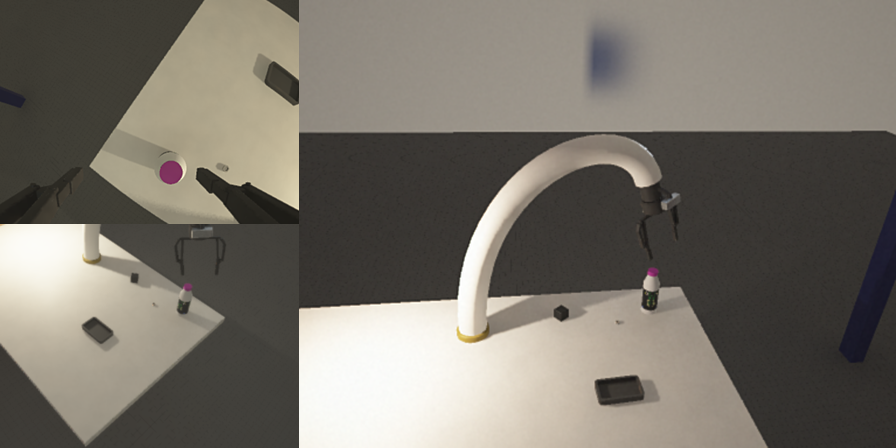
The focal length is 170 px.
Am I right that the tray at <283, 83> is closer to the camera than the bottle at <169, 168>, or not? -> no
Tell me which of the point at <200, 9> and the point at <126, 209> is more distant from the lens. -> the point at <126, 209>
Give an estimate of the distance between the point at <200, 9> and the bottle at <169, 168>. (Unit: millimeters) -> 433 mm
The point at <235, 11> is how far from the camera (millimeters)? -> 409 mm
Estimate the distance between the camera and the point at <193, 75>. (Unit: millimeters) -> 382 mm
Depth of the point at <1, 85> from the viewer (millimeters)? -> 1226 mm
